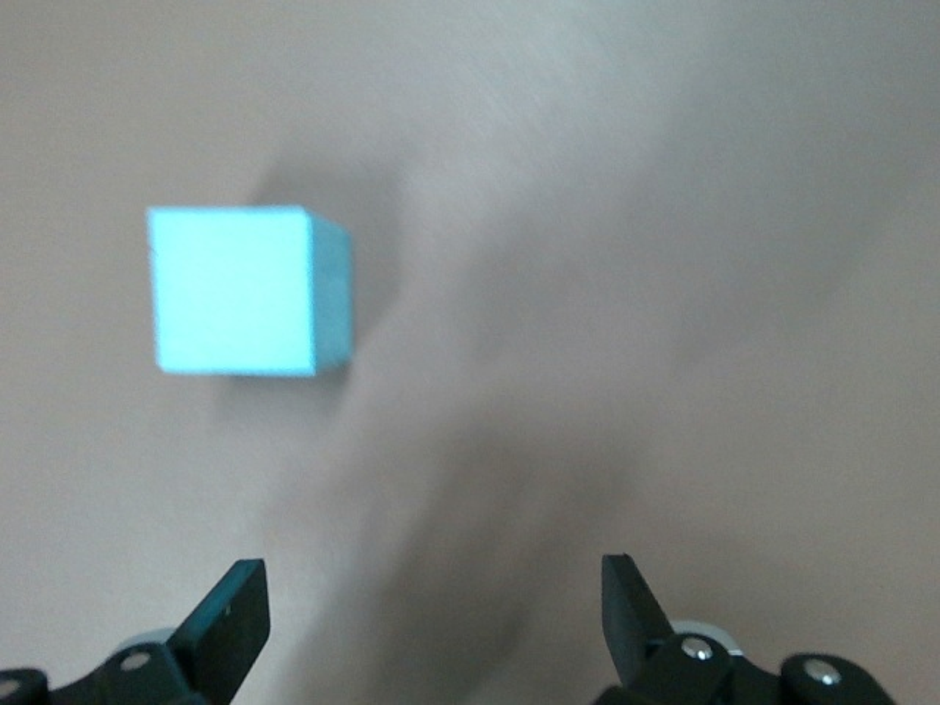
* **in-plane offset from the gripper's centerline to the blue block:** left: 7.0 cm, then up: 8.1 cm
* **remaining fingertip advance to the blue block:** 5.5 cm
